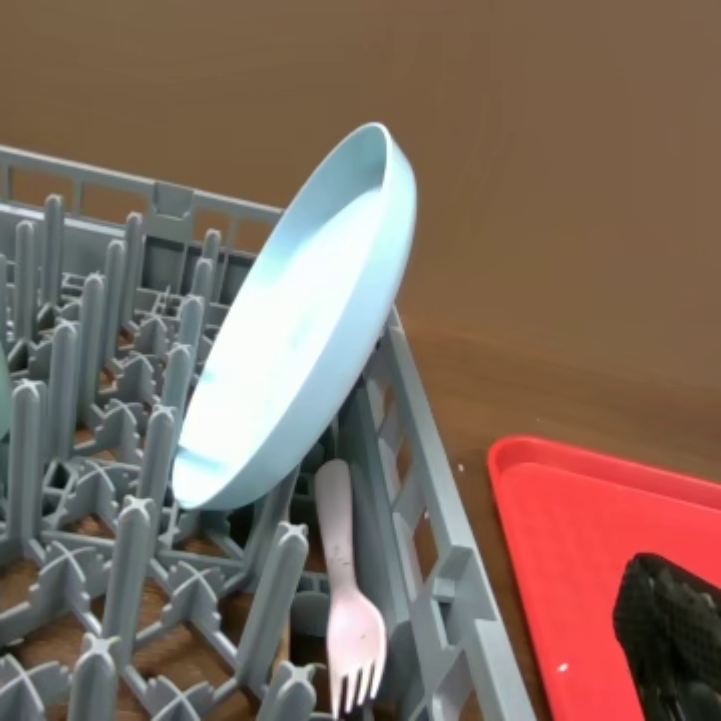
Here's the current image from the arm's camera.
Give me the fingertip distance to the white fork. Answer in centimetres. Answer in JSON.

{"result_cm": 17.3}

